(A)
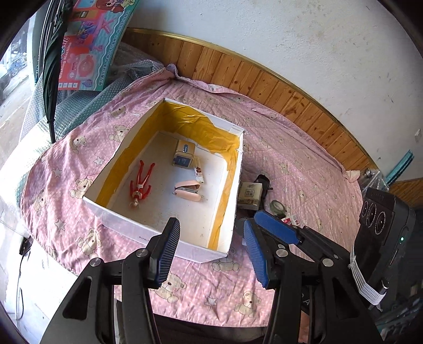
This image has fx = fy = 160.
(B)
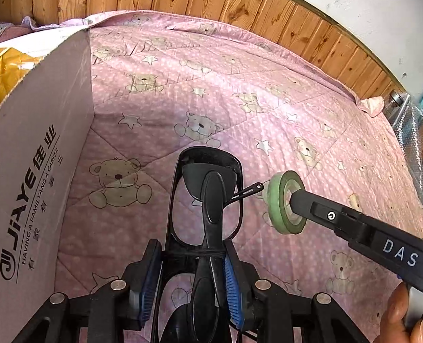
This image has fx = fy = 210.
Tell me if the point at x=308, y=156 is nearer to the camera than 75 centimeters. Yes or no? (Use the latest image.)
Yes
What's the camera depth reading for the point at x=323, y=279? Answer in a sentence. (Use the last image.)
The point at x=323, y=279 sits about 19.0 centimeters away.
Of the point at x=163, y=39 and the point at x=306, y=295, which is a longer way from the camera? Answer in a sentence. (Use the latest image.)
The point at x=163, y=39 is the more distant one.
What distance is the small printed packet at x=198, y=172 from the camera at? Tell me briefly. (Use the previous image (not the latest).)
Roughly 41.1 centimeters.
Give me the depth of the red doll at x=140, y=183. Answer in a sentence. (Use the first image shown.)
The depth is 33.9 centimeters.
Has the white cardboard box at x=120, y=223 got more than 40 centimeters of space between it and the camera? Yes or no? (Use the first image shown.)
No
